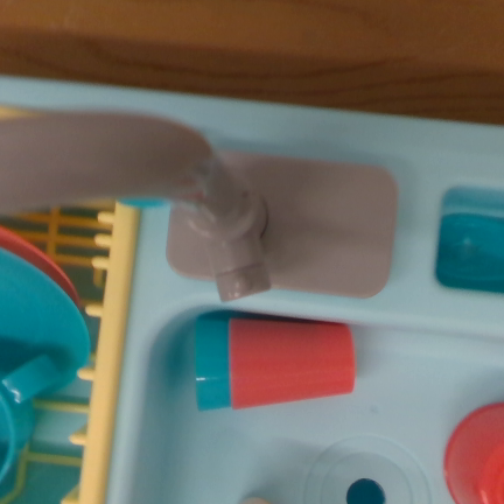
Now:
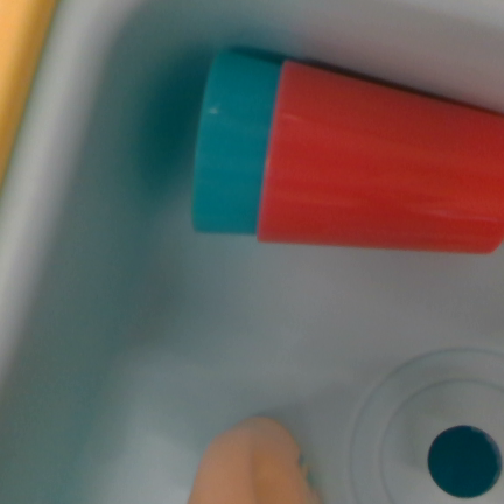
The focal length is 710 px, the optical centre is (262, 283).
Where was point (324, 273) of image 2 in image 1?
[271, 409]
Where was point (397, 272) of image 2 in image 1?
[310, 401]
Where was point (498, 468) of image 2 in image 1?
[384, 497]
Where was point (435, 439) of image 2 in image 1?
[348, 489]
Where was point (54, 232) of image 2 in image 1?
[138, 435]
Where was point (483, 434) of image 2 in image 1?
[373, 481]
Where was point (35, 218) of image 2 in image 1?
[130, 433]
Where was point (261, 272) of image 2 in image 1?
[237, 415]
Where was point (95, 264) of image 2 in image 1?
[153, 438]
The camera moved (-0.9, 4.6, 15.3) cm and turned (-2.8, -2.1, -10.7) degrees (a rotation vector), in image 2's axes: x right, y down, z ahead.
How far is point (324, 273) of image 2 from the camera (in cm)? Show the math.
Match in image 1: (271, 409)
Lens distortion: small
Corrected for the turn = (271, 409) rotated by (2.8, 2.1, 10.7) degrees = (277, 376)
Shift in y = 376 − 273 = 103 px
Pixels from centre = 376 − 283 = 93 px
Depth = (focal length × move down − pixels from centre × move ahead) ÷ shift = (710 × 4.6 − 93 × 15.3) ÷ 103 = (3266 − 1422.9) ÷ 103 = 1843.1 ÷ 103 = 17.9 cm
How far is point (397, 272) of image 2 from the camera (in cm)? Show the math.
Match in image 1: (310, 401)
Lens distortion: small
Corrected for the turn = (310, 401) rotated by (2.8, 2.1, 10.7) degrees = (316, 375)
Shift in y = 375 − 272 = 103 px
Pixels from centre = 375 − 283 = 92 px
Depth = (focal length × move down − pixels from centre × move ahead) ÷ shift = (710 × 4.6 − 92 × 15.3) ÷ 103 = (3266 − 1407.6) ÷ 103 = 1858.4 ÷ 103 = 18.0 cm
